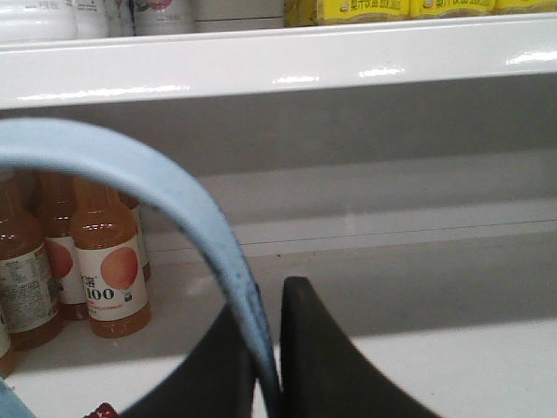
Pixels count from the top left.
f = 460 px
| lens-to-light blue basket handle seen at (164, 190) distance | 9 centimetres. |
| depth of the surface at (418, 330) | 48 centimetres. |
| the surface at (165, 310)/the surface at (50, 93) farther from lens | The surface at (165, 310). |
| the light blue basket handle seen at (164, 190) ↔ the surface at (418, 330) distance | 44 centimetres. |
| the surface at (174, 138) behind the surface at (304, 283) (depth) | 48 centimetres. |
| camera range to the surface at (213, 121) | 59 centimetres. |
